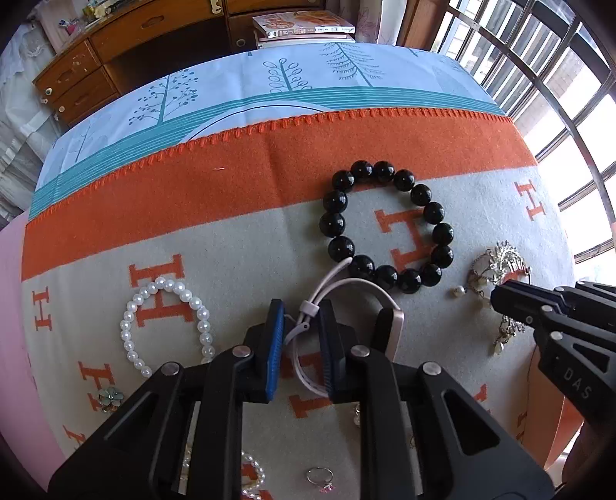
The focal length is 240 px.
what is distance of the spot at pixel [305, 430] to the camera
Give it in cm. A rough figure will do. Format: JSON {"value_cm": 11}
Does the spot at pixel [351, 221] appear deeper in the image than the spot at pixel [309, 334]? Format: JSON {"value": true}
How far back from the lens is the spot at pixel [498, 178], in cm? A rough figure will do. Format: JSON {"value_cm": 16}
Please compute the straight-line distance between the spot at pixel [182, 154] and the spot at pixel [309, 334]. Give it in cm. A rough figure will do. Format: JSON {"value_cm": 16}
